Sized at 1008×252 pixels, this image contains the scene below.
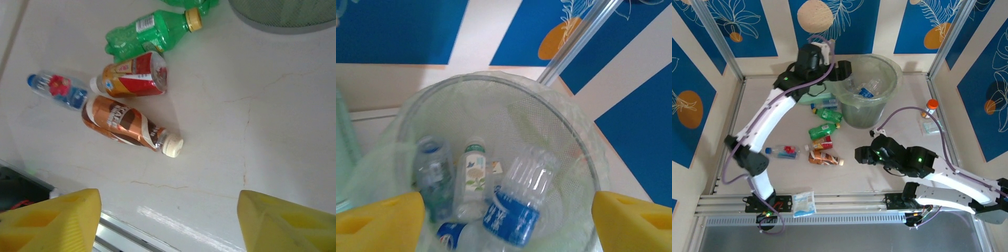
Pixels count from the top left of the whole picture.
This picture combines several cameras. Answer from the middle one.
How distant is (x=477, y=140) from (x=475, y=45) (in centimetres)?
24.4

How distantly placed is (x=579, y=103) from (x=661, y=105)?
0.769ft

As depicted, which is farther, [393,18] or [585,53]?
[585,53]

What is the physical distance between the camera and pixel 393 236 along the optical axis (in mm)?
72

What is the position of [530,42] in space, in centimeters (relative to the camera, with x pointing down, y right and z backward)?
(-23.7, 7.7, -58.9)

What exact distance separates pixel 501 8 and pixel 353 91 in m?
0.373

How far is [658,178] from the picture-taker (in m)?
0.559

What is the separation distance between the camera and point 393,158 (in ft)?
0.594

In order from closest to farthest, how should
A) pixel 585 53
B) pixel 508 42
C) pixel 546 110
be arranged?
1. pixel 546 110
2. pixel 508 42
3. pixel 585 53

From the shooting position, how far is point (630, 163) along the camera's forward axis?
1.996 feet

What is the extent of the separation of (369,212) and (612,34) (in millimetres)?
697

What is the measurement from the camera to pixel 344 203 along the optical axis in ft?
0.993

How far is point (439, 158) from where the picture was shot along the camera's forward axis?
0.902ft

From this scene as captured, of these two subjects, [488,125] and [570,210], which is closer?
[570,210]

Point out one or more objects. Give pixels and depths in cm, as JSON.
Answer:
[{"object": "white-labelled bottle", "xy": [473, 176], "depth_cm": 30.8}, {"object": "blue label", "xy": [517, 207], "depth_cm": 24.6}]

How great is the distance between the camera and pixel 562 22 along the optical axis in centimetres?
57.6

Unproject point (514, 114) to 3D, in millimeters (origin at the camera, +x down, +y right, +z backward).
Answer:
(-20, 18, -366)

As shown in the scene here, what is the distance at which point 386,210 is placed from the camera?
7.3cm
